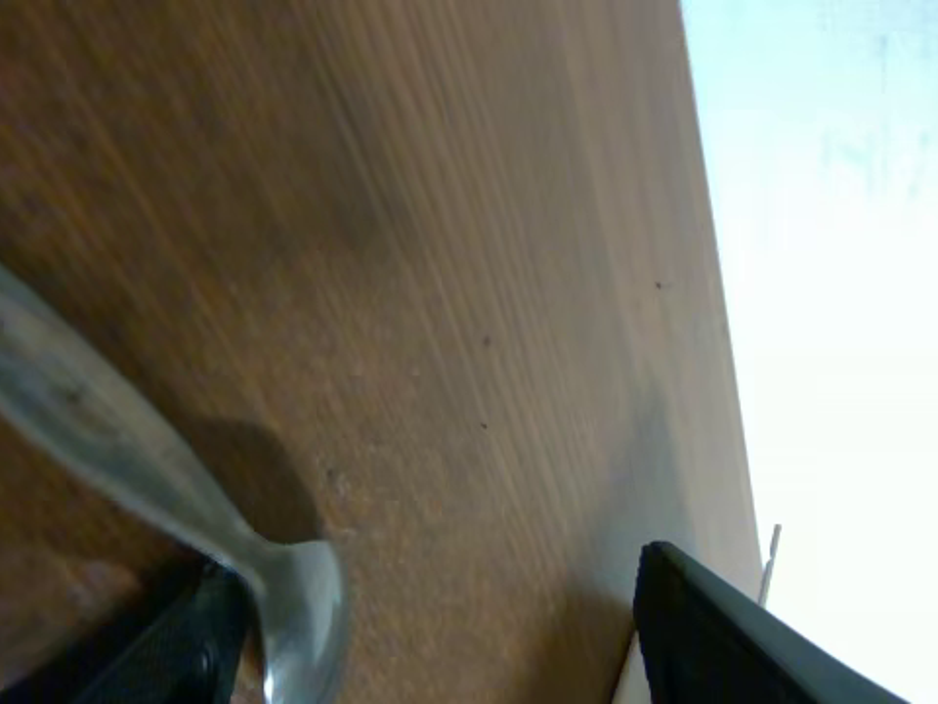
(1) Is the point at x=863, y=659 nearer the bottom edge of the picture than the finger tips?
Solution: Yes.
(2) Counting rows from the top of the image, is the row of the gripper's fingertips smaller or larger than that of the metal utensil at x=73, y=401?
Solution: Larger.
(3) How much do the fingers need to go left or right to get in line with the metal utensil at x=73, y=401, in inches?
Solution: 1.8 inches to the left.
